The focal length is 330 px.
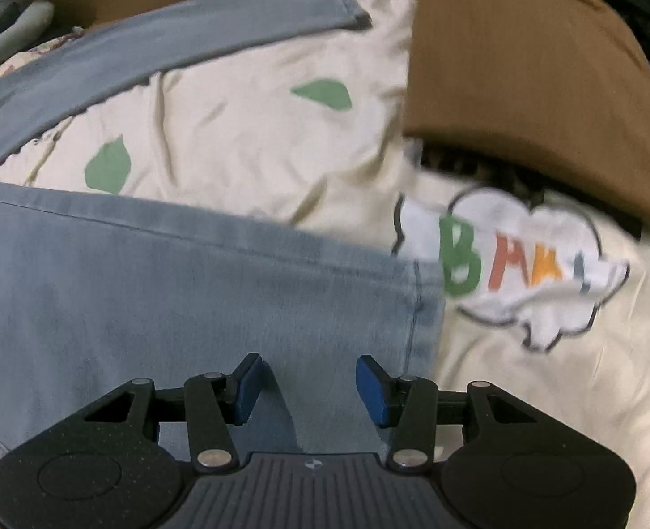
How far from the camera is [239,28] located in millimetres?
308

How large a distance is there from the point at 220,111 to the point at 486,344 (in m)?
0.257

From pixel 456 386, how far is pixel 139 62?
1.452 ft

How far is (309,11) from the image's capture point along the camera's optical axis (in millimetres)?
313

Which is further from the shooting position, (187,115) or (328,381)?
(187,115)

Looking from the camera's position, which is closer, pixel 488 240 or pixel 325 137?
pixel 488 240

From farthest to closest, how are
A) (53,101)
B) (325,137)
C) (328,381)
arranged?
(53,101) → (325,137) → (328,381)

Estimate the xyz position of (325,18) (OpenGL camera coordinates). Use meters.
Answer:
(0.003, 0.279, -0.301)

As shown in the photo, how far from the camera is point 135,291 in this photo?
173mm

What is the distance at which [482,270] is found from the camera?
170 millimetres

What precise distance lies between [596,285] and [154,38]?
1.754 feet

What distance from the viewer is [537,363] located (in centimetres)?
15.0

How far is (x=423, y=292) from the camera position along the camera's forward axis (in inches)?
6.31

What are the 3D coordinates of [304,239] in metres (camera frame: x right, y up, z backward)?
(-0.010, 0.013, -0.171)

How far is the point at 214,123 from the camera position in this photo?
0.795ft

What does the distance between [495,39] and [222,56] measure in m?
0.266

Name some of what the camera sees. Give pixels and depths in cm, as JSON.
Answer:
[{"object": "brown cardboard box", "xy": [534, 91], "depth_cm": 15.6}, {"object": "cream bedsheet", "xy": [252, 136], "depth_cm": 23.1}]

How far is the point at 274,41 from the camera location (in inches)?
11.56
